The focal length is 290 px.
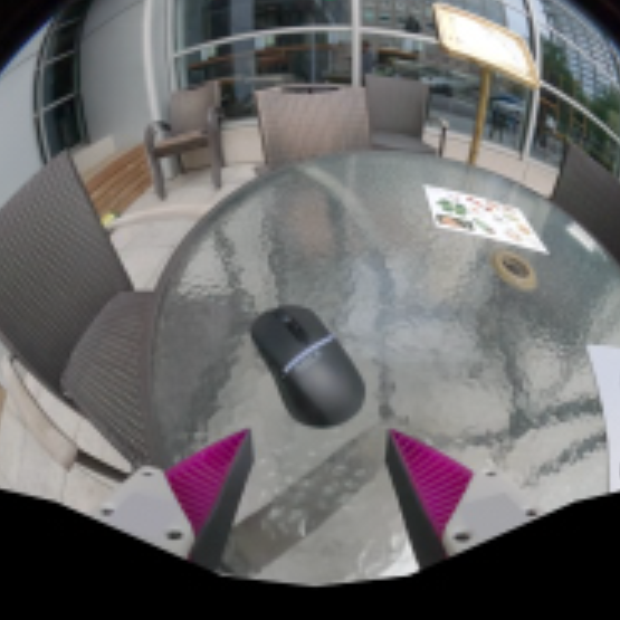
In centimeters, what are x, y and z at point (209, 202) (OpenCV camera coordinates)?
(-78.1, -83.7, 208.1)

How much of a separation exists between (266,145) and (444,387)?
1161 millimetres

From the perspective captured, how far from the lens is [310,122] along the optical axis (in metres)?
1.059

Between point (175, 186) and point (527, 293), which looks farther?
point (175, 186)

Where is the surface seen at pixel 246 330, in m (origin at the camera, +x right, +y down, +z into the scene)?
(-0.061, 0.019, 0.275)

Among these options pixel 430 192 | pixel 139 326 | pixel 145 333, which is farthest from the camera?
pixel 139 326

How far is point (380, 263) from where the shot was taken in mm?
335

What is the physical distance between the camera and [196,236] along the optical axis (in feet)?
1.296

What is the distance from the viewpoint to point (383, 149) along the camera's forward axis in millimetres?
1723

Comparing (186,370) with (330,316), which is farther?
(330,316)

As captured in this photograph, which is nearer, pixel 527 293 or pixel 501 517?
pixel 501 517

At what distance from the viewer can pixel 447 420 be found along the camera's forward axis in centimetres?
20.5

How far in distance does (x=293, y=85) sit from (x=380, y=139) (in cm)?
104.7

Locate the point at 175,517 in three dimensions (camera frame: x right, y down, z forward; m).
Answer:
(-0.043, 0.065, 0.067)

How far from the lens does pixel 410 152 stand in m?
0.625

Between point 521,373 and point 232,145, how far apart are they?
9.870ft

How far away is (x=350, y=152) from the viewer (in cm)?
61.0

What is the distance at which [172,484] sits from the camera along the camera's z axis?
90 millimetres

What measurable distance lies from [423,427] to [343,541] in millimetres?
107

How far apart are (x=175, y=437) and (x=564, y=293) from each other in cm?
49.8

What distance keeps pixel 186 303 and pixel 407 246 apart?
27.7 centimetres

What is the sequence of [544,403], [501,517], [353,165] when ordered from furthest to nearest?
1. [353,165]
2. [544,403]
3. [501,517]

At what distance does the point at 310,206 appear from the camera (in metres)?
0.433
